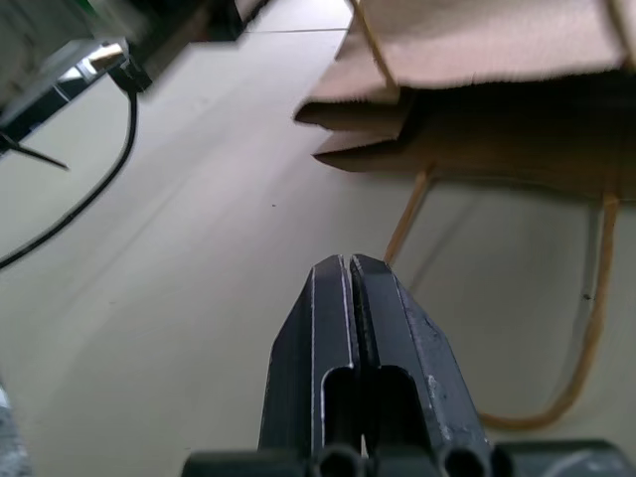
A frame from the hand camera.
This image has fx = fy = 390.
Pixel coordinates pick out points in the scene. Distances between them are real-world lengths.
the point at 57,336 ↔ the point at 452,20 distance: 0.29 meters
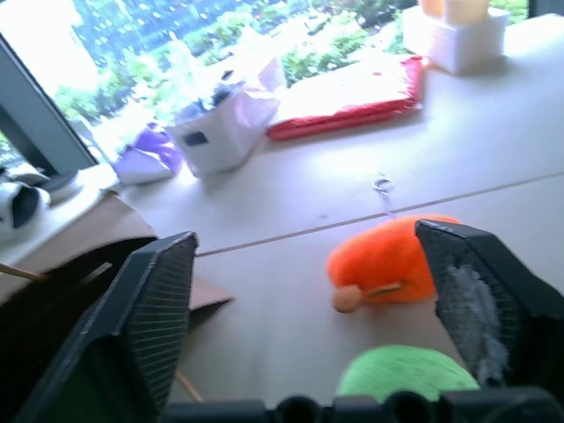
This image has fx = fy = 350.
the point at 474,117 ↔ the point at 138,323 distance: 0.42 meters
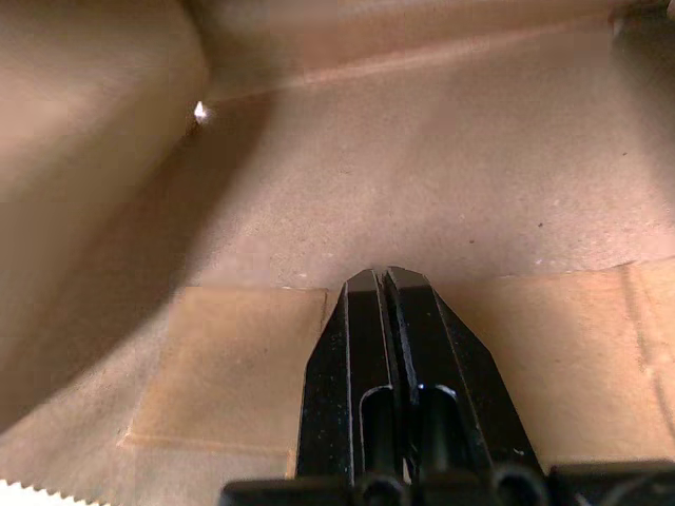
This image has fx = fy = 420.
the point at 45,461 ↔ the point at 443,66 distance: 0.16 meters
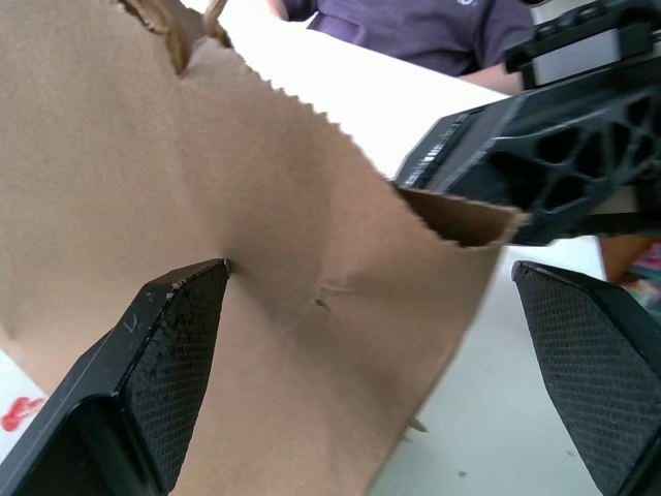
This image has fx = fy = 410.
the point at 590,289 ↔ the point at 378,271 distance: 0.04 meters
